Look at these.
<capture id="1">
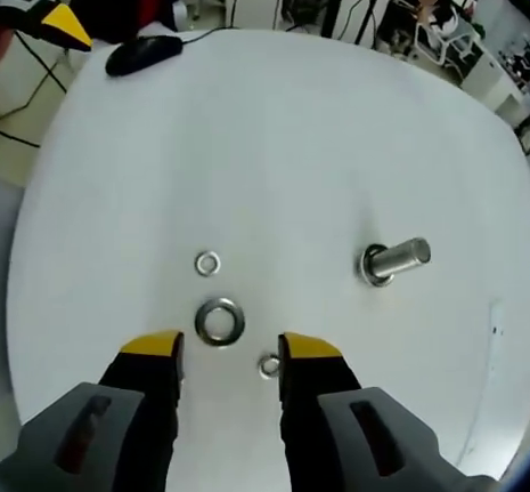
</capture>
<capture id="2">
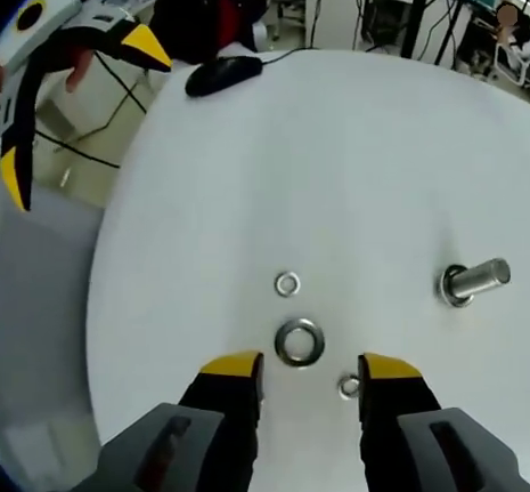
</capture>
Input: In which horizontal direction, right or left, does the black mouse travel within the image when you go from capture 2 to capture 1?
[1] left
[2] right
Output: 1
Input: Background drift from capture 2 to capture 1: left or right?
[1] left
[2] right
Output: 1
